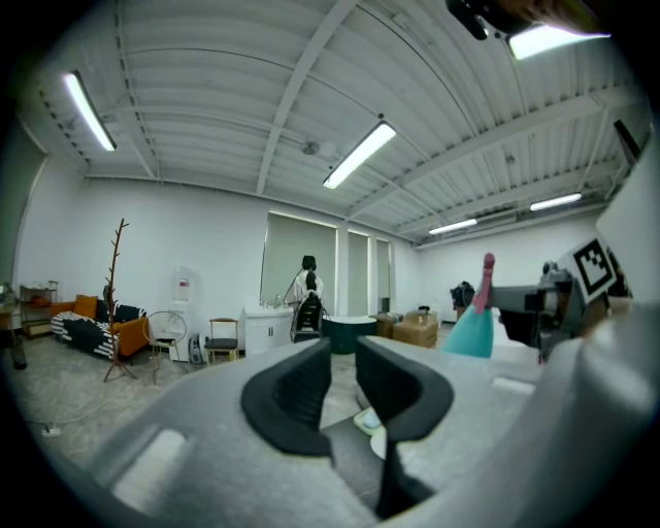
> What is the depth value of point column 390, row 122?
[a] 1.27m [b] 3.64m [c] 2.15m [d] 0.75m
a
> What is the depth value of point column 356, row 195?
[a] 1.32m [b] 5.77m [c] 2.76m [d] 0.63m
c
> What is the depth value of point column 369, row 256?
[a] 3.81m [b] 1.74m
a
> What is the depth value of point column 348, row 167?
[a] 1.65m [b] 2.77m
a
